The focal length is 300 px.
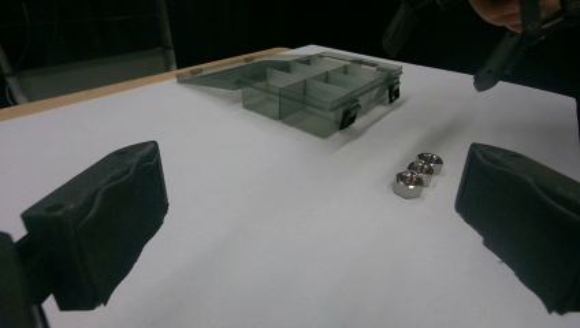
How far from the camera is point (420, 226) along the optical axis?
21.1 centimetres

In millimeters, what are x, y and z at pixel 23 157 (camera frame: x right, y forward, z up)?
(-237, 263, 6)

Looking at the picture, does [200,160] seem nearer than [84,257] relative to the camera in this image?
No

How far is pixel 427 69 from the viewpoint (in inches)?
23.96

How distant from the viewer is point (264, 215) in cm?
21.4

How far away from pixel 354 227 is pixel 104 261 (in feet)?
0.550

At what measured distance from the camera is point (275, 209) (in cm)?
21.9

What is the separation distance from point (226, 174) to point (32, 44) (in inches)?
62.63

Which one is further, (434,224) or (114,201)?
(434,224)

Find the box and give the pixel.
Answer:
(308, 92)

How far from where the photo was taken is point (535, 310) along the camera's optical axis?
15.9 cm

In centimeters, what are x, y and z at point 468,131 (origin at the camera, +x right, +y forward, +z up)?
(21.3, 35.2, 3.9)

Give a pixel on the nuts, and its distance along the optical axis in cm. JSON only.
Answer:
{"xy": [415, 176], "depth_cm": 24.0}

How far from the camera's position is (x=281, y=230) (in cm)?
20.2

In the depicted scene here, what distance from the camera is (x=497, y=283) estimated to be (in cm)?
17.2

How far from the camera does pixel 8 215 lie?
20.1cm

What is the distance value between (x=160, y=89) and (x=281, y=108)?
0.205 m

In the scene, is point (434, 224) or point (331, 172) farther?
point (331, 172)

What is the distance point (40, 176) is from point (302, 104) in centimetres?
24.2
